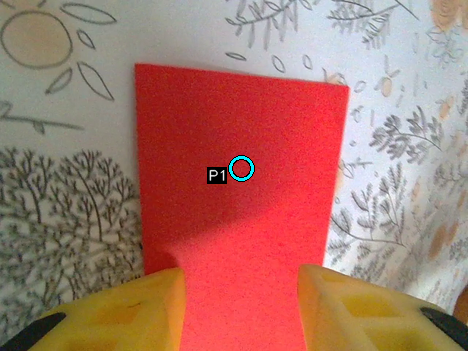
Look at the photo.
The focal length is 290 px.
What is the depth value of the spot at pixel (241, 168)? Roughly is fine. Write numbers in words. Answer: ten centimetres
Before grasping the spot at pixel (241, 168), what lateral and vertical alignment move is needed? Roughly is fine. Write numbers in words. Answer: left: zero centimetres / up: three centimetres
